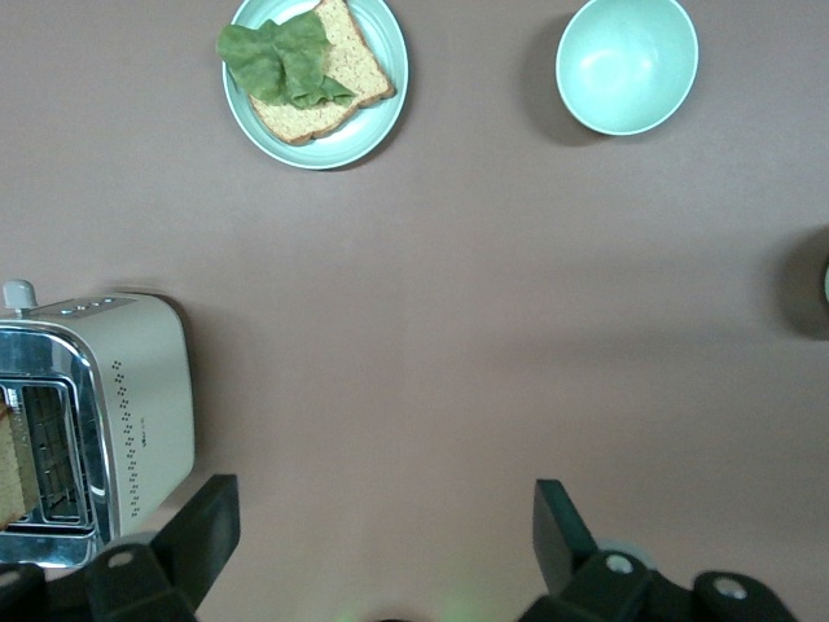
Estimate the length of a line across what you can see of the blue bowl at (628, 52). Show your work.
Physical size ≈ 13.4 cm
Edge pixels: (556, 67), (696, 67)
Apparent size = 696 - 556 = 140 px
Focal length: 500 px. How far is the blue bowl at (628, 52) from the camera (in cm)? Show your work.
Depth = focal length · physical size / apparent size = 500 · 13.4 / 140 = 47.9 cm
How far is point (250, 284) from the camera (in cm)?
60.3
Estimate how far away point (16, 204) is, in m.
0.597
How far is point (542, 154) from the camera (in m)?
0.556
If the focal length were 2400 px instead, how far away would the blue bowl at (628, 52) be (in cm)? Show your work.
Depth = focal length · physical size / apparent size = 2400 · 13.4 / 140 = 229.7 cm
